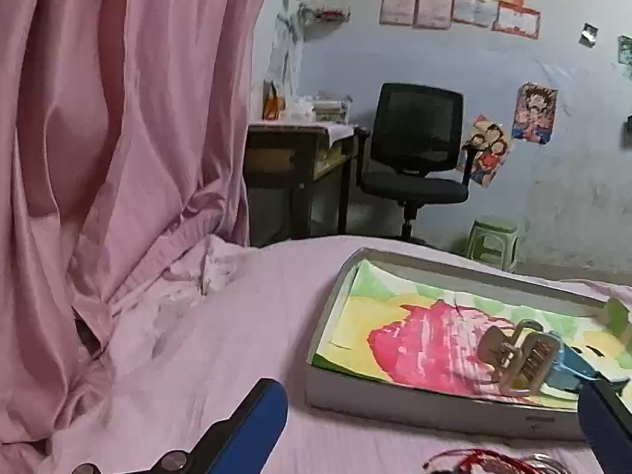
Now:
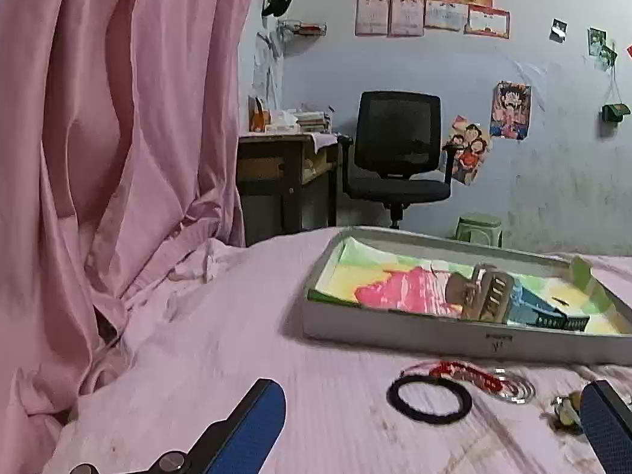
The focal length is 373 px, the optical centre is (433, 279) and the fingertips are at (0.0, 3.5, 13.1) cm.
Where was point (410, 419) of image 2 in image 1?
out of view
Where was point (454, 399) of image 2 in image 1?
out of view
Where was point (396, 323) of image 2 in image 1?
[420, 400]
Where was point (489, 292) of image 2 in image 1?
[529, 355]
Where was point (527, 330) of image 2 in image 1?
[570, 408]
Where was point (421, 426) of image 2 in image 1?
out of view
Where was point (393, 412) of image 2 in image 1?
out of view
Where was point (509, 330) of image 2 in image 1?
[552, 412]
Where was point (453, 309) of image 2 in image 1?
[482, 366]
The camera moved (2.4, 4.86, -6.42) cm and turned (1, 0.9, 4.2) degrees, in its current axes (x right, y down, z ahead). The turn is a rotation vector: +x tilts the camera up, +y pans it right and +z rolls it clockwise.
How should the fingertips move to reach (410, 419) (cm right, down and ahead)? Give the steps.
Match in image 1: out of view, so can't triangulate
Depth by eye ~ 21.9 cm
Right of the camera ~ -1.4 cm
Down from the camera ~ 8.6 cm
Offset = (right, down, depth) - fingertips = (-1.4, 8.6, 21.9) - (0.0, 3.5, 13.1) = (-1.4, 5.1, 8.8) cm
If I closed now, would that point be between the fingertips? no
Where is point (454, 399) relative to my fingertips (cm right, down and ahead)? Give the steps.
Match in image 1: out of view, so can't triangulate
Depth by eye ~ 24.9 cm
Right of the camera ~ 1.5 cm
Down from the camera ~ 8.3 cm
Offset = (right, down, depth) - fingertips = (1.5, 8.3, 24.9) - (0.0, 3.5, 13.1) = (1.5, 4.8, 11.8) cm
If I closed now, would that point be between the fingertips? no
